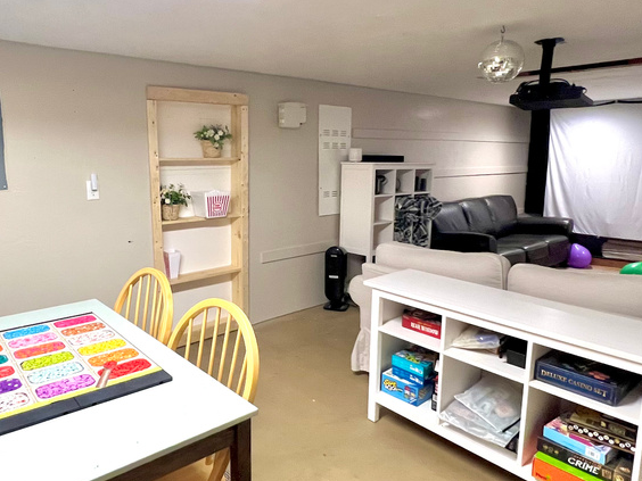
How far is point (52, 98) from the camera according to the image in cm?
236

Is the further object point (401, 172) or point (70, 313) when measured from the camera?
point (401, 172)

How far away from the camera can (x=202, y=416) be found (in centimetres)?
121

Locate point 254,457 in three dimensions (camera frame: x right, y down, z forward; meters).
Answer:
(-0.36, 1.08, 2.15)

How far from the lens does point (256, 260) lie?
370cm

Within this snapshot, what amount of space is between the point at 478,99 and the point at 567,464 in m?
4.91

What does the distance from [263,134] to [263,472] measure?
2.51 meters

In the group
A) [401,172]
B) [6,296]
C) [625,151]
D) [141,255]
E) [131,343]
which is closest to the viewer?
[131,343]

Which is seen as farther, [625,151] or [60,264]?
[625,151]

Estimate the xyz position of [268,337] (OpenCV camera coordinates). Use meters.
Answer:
(-0.48, 0.79, 3.55)

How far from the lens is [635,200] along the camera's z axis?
666cm

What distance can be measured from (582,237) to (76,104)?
7.10 m

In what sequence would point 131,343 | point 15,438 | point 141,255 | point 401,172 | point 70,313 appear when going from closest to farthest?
point 15,438
point 131,343
point 70,313
point 141,255
point 401,172

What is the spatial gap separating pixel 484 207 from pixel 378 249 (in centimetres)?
311

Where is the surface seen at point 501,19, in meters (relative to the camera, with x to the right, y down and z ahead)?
(0.92, -1.17, 2.37)

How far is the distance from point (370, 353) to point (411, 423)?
43 centimetres

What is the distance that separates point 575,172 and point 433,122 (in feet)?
9.68

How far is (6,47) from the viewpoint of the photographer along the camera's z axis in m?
2.16

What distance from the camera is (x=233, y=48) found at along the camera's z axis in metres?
2.61

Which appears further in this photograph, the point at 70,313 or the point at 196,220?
the point at 196,220

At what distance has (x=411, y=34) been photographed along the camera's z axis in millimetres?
2545

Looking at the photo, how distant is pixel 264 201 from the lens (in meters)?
3.67

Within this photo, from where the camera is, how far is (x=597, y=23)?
2505 millimetres
